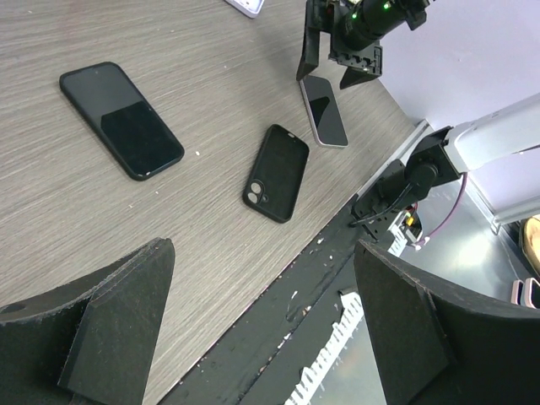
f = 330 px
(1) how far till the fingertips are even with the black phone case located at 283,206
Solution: Roughly 21.4 centimeters.
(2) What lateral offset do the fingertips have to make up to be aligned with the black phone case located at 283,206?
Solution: 2.3 centimeters to the right.
